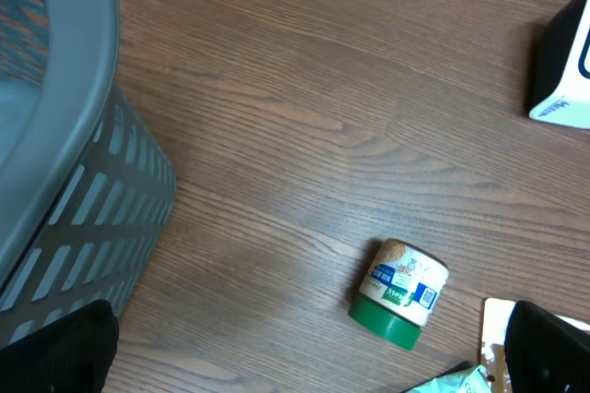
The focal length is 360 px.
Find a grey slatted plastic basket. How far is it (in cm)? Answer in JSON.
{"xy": [59, 174], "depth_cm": 9.8}
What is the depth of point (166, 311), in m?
0.358
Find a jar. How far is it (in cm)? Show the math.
Pixel: (394, 301)
Edges: (377, 335), (421, 250)
Size in pixels = √((421 - 377)² + (335 - 250)²) = 96 px
Physical size ≈ 8.3 cm
Depth = focal length · physical size / size in pixels = 360 · 8.3 / 96 = 31.1 cm
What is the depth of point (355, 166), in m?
0.385
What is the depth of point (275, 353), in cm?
35.9
